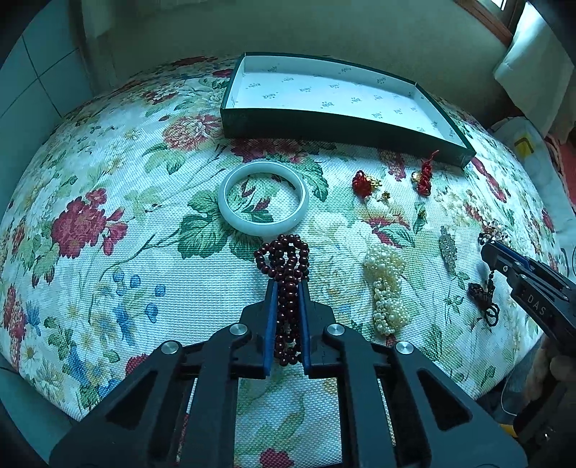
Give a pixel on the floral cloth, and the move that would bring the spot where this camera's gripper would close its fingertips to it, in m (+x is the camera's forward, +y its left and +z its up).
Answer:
(108, 180), offset (0.038, 0.184, 0.088)

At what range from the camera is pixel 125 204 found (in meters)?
0.16

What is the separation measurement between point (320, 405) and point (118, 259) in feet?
0.58

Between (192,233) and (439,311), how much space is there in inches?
8.05

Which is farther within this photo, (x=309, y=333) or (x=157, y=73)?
(x=157, y=73)

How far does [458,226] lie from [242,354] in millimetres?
238

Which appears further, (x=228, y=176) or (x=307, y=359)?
(x=228, y=176)

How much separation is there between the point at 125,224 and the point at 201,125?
13.6 cm

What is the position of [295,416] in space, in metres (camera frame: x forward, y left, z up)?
(0.101, -0.005, -0.113)

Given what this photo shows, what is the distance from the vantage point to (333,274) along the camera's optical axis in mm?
150

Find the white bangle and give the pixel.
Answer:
(263,200)

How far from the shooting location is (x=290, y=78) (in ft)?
0.96

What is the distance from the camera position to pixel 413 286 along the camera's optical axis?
15.1 centimetres

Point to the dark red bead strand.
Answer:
(284,259)

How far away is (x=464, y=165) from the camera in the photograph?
0.24 meters

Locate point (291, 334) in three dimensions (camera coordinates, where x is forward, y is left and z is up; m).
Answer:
(0.110, -0.002, -0.055)

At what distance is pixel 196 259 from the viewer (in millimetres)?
144

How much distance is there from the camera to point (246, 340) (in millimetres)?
73

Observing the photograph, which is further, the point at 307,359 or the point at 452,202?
the point at 452,202

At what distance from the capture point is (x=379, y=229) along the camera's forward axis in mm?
172
